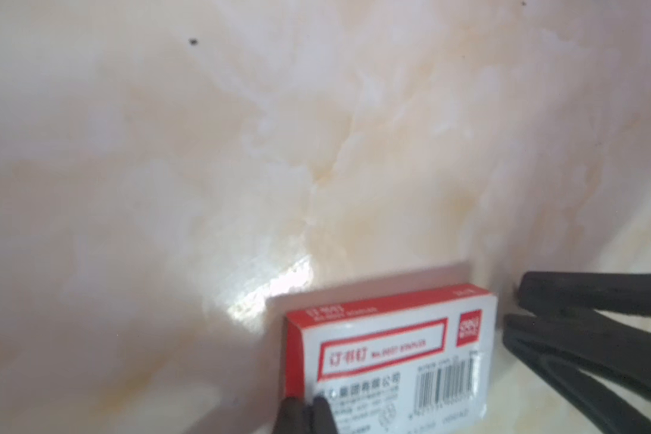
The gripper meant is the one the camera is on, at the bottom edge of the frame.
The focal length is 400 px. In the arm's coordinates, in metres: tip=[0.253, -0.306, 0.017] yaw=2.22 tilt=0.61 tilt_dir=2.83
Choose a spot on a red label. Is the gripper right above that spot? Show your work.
Red label: at (469, 319)
Going straight down, the gripper lands at: (279, 399)
Offset right in the image ≈ 0.056 m
Offset up in the image ≈ 0.011 m
Image right, in the arm's axes = (cos(yaw), sin(yaw)) = (cos(2.22), sin(2.22)) = (-0.605, 0.797)
Image up, in the arm's axes = (-sin(yaw), cos(yaw)) = (-0.797, -0.605)
Move = offset right × image right + offset up × image up = 0.056 × (-0.605, 0.797) + 0.011 × (-0.797, -0.605) = (-0.043, 0.038) m
Goal = tip + move = (0.253, -0.306) + (-0.043, 0.038) = (0.210, -0.268) m
Length of the move = √((-0.043)² + 0.038²) = 0.057 m
Lined up (within 0.02 m)? 0.057 ≥ 0.02, so no
